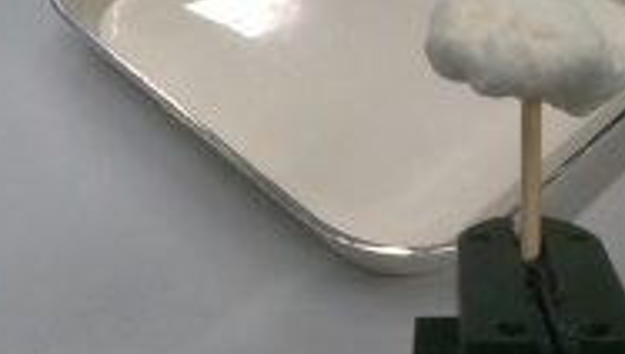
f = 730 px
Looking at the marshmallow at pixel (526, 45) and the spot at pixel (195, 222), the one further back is the spot at pixel (195, 222).
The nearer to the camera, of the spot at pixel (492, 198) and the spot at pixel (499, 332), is the spot at pixel (499, 332).
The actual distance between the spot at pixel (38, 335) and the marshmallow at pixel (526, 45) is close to 12.1 centimeters.
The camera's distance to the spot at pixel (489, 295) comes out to 8.6 centimeters.
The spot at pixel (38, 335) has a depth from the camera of 16.2 centimeters.
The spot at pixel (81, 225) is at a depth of 18.1 centimeters.
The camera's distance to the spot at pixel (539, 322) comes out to 8.0 centimeters.
